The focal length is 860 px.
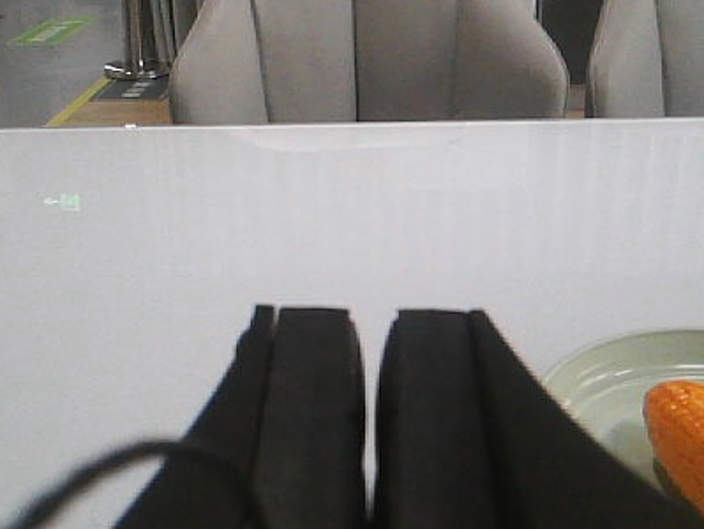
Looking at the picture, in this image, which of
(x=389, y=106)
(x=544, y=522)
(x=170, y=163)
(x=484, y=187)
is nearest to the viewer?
(x=544, y=522)

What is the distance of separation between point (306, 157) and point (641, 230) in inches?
11.96

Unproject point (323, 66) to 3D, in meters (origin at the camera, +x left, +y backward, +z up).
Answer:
(0.037, -1.116, 0.260)

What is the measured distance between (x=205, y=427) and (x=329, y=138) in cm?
75.2

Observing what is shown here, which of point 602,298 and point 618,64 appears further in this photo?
point 618,64

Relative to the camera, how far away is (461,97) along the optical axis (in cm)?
109.6

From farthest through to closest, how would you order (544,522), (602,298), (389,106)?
(389,106) > (602,298) > (544,522)

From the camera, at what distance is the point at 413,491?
0.275 feet

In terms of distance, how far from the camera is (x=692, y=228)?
626 mm

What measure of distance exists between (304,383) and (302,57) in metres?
1.045

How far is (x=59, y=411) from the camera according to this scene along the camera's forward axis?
1.481 feet

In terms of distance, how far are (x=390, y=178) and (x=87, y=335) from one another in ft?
1.008

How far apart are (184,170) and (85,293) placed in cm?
22.0

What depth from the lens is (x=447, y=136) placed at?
0.828 metres

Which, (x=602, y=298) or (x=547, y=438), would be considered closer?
(x=547, y=438)

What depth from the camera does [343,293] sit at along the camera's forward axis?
55.2 cm

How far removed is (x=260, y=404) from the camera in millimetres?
93

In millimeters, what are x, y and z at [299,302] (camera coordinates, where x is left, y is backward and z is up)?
(33, -544, -23)

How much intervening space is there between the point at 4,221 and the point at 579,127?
1.732ft

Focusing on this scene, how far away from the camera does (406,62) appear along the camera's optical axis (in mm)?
1112

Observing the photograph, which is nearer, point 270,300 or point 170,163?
point 270,300

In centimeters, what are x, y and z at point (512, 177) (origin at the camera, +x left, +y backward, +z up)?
(-13.6, -72.4, 7.3)

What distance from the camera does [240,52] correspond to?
41.40 inches
